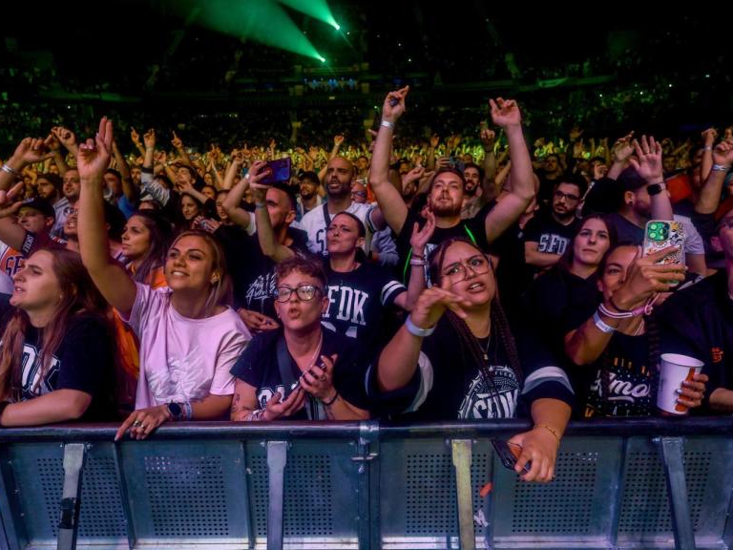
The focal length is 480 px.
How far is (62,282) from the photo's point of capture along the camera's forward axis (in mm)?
2259

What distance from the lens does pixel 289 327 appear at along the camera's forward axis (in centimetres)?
221

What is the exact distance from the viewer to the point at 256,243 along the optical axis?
4.08m

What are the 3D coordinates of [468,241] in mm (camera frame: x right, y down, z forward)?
(490, -164, 2347)

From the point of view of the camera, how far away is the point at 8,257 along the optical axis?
3.79 m

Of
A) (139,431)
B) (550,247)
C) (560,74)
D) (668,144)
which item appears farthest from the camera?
(560,74)

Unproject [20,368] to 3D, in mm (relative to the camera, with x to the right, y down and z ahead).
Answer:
(-1670, 449, 2220)

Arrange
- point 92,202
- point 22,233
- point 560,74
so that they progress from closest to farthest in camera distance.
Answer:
1. point 92,202
2. point 22,233
3. point 560,74

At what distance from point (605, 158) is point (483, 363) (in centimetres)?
984

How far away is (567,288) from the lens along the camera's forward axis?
305 cm

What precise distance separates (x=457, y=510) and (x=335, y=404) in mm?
625

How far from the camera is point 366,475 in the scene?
6.13ft

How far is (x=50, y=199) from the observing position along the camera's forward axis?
583 cm

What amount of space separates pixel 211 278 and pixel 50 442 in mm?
1056

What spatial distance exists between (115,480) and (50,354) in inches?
26.9

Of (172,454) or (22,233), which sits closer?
(172,454)

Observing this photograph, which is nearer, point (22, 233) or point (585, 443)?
point (585, 443)

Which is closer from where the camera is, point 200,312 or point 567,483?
point 567,483

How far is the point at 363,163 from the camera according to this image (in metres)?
11.1

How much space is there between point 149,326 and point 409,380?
1.46 m

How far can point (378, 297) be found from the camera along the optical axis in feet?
10.7

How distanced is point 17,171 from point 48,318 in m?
1.26

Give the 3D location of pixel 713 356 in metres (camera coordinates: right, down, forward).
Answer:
(1.63, 0.39, 2.34)
